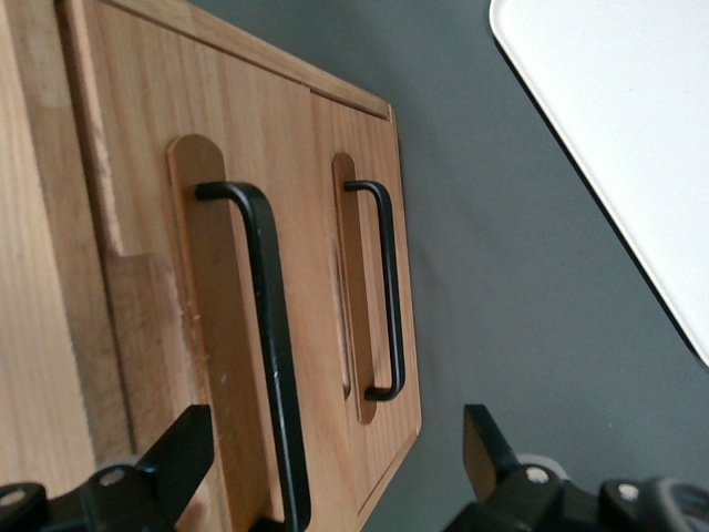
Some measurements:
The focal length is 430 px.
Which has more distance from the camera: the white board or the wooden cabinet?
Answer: white board
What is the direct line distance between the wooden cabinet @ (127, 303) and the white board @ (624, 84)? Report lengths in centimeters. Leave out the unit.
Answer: 37.7
